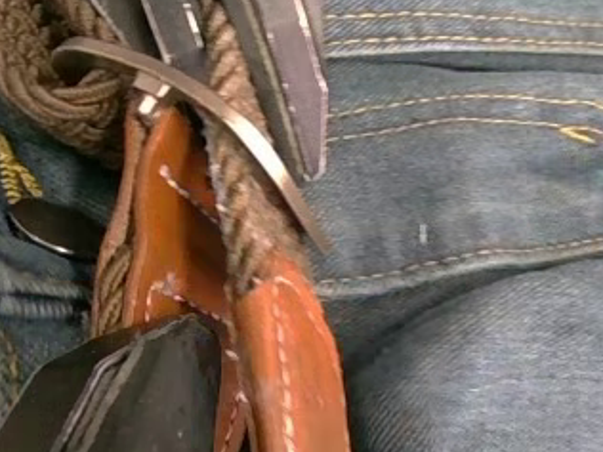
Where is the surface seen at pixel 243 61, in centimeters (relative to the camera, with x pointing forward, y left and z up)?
(12.0, 0.9, 2.5)

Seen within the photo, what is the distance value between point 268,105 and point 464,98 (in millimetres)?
70

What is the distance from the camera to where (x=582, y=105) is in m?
0.182

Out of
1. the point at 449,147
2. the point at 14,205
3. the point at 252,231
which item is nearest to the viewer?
the point at 252,231

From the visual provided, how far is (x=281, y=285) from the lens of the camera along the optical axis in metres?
0.102

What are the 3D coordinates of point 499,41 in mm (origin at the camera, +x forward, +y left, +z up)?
(189, -50, 47)

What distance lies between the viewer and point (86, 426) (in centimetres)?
6.8

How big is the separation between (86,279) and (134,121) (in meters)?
0.031

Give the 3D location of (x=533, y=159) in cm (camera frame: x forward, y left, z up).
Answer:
(17.4, -5.5, 1.6)

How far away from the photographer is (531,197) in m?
0.170

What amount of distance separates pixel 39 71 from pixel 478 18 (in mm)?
110

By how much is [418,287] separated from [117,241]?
0.071m

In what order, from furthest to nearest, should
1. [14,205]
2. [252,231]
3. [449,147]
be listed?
[449,147], [14,205], [252,231]

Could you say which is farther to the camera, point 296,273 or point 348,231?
point 348,231

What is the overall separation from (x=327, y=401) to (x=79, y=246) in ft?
0.169

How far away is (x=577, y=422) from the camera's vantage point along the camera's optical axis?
0.145 meters

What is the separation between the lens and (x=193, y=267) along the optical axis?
11.0 cm

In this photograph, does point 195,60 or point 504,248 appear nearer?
point 195,60

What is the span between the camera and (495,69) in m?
0.188

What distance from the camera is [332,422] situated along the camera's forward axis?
0.345 ft

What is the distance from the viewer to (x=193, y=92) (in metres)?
0.110

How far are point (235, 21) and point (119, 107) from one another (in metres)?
0.022

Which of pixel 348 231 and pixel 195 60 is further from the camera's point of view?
pixel 348 231
